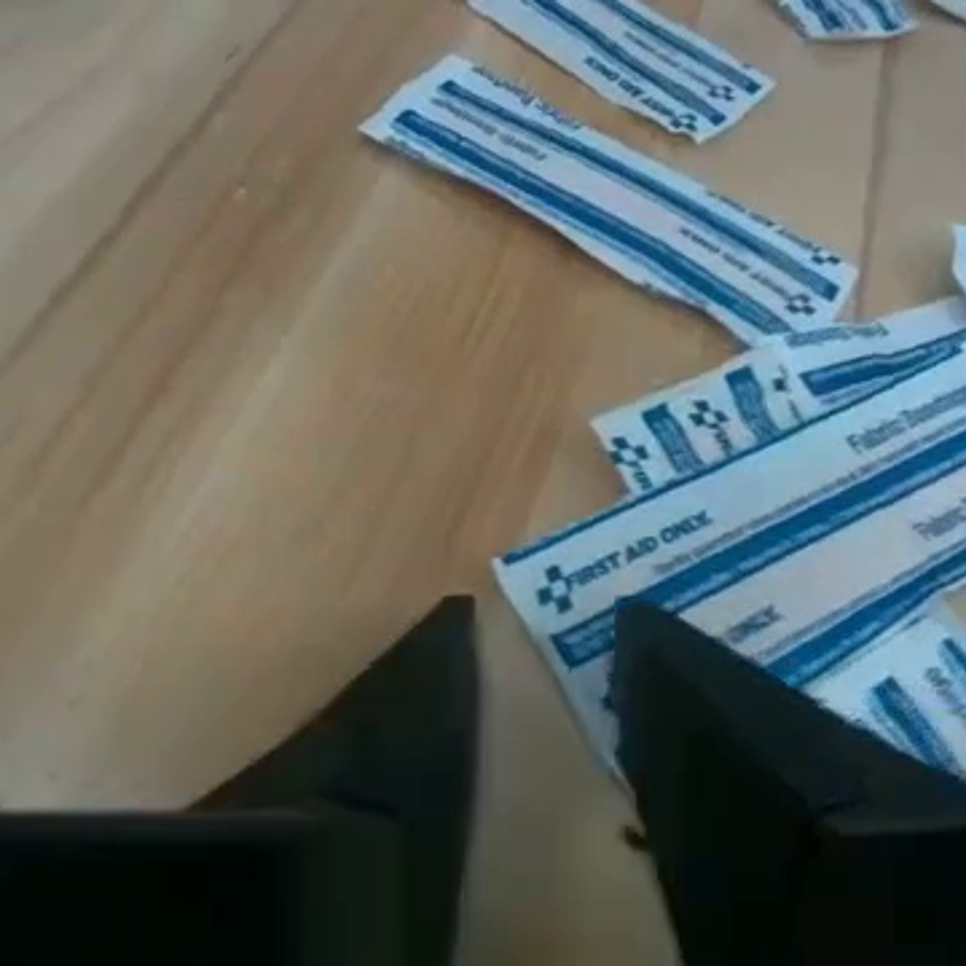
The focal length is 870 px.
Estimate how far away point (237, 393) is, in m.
0.124
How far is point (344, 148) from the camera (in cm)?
15.3
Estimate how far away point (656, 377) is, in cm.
14.0
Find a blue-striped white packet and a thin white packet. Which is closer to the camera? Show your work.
Blue-striped white packet: pixel (707, 253), depth ~ 15.5 cm
Thin white packet: pixel (806, 532), depth ~ 12.4 cm
Compare the depths: 12.4 < 15.5
Answer: thin white packet
